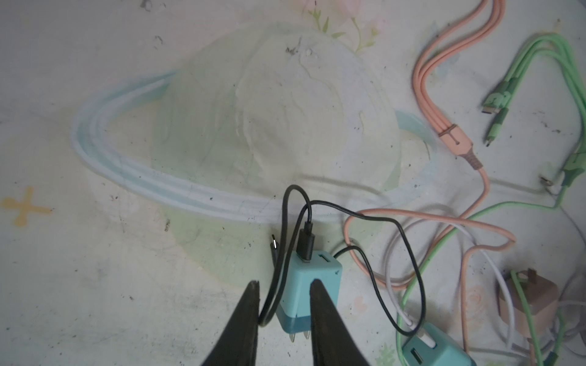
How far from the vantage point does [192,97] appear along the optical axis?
141 millimetres

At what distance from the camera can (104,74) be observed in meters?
0.128

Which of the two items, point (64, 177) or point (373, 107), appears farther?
point (373, 107)

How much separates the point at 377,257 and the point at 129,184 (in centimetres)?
20.3

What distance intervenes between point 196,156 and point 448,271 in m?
0.255

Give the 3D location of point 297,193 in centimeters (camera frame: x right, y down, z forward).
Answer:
(0.9, 1.3, 16.3)

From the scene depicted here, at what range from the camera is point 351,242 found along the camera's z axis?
0.583 feet

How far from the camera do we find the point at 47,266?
0.130m

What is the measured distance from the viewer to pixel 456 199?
20.0 centimetres

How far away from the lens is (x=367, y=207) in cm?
17.9

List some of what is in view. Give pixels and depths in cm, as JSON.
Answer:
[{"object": "teal charger", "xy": [305, 272], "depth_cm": 13.6}, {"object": "black lead", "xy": [306, 243], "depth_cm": 14.5}]

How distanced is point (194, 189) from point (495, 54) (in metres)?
0.295

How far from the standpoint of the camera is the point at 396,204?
0.608 ft

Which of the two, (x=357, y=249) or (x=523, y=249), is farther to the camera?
(x=523, y=249)

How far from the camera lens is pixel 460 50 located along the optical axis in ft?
0.605

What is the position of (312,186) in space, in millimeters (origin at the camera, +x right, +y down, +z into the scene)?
(22, 8, 166)

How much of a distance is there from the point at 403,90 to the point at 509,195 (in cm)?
16.5
